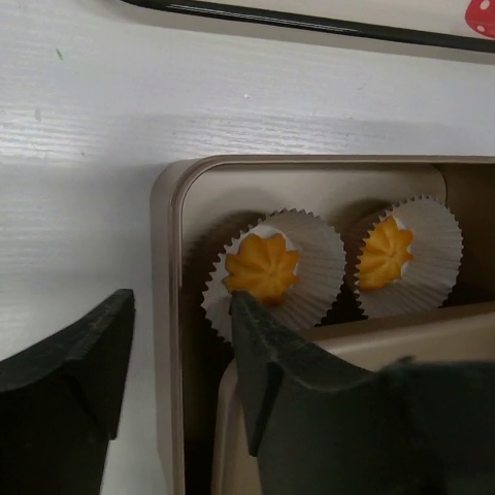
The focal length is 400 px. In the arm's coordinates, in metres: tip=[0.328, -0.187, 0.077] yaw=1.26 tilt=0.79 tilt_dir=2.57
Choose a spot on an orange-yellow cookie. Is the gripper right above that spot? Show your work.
Orange-yellow cookie: pixel (262, 267)
Going straight down, the gripper lands at: (157, 271)
Offset right in the picture: about 0.054 m
Offset up in the picture: about 0.001 m
Picture right, in the arm's axes = (cos(yaw), sin(yaw)) = (cos(1.26), sin(1.26)) = (0.306, 0.952)
Picture up, in the arm's axes = (-sin(yaw), cos(yaw)) = (-0.952, 0.306)
Move = offset right * picture right + offset up * picture up = 0.054 * (0.306, 0.952) + 0.001 * (-0.952, 0.306) = (0.016, 0.052) m
New position = tip + move = (0.328, -0.187) + (0.016, 0.052) = (0.344, -0.135) m
Distance to move = sqrt(0.016^2 + 0.052^2) = 0.054 m
Lined up (within 0.02 m)? 0.054 >= 0.02, so no
